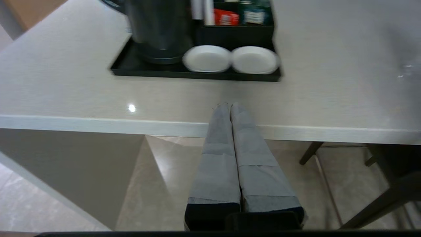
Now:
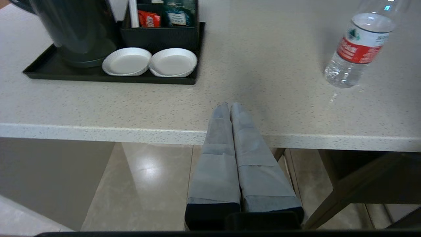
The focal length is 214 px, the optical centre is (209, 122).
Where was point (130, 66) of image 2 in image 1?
[209, 63]
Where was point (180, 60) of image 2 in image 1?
[256, 57]
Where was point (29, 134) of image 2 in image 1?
[125, 129]
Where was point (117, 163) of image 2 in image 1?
[145, 163]
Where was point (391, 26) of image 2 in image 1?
out of view
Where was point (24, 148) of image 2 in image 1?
[75, 146]
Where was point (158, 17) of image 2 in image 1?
[237, 15]
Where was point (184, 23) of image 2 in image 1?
[260, 21]
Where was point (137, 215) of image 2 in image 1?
[171, 214]
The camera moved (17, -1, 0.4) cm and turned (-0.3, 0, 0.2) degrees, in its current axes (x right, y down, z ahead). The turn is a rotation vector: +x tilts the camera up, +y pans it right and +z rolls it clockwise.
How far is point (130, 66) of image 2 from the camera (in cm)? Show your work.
Match in image 1: (209, 63)
Lens distortion: small
With the camera's turn undone = (209, 63) rotated by (0.3, 0, -0.2) degrees = (209, 62)
Parallax in x = 209 - 130 = 79 px
Pixels from centre = 209 - 209 = 0 px
Depth = (focal length × move right - pixels from centre × move ahead) / parallax = (214 × 17 - 0 × 0.4) / 79 = (3638 - 0) / 79 = 3638 / 79 = 46.1 cm
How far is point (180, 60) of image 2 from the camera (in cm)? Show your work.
Match in image 1: (256, 57)
Lens distortion: small
With the camera's turn undone = (256, 57) rotated by (0.3, 0, -0.2) degrees = (256, 56)
Parallax in x = 256 - 180 = 76 px
Pixels from centre = 256 - 209 = 47 px
Depth = (focal length × move right - pixels from centre × move ahead) / parallax = (214 × 17 - 47 × 0.4) / 76 = (3638 - 18.8) / 76 = 3619.2 / 76 = 47.6 cm
